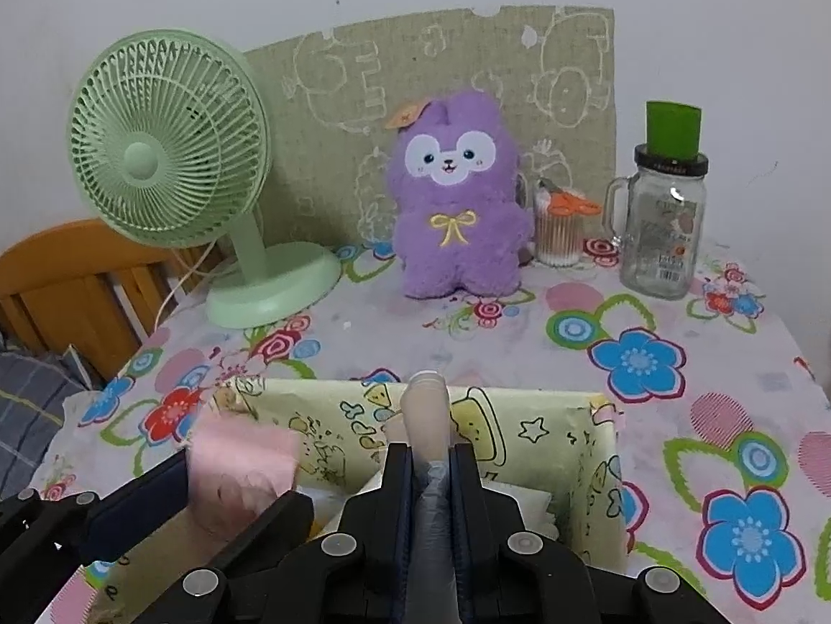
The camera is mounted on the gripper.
Scanned at equal distance, which of the purple plush toy or the green lid would fill fewer pixels of a time-of-flight sensor's image?

the green lid

Treated as a south-up map, would the green lid lie to the south of the purple plush toy?

yes

Scanning the image column by column from right to left, which do you reach first, the purple plush toy or the green lid?

the green lid

If a camera's view just spans the purple plush toy, would the green lid at that same distance fit inside it too?

yes

Should the camera swing left or right to bring the yellow cartoon-print fabric box seen at 553,442 toward the centre of the view?

right

Picture a shutter sliding up over the image from the bottom. Which gets covered first: the purple plush toy or the green lid?

the purple plush toy

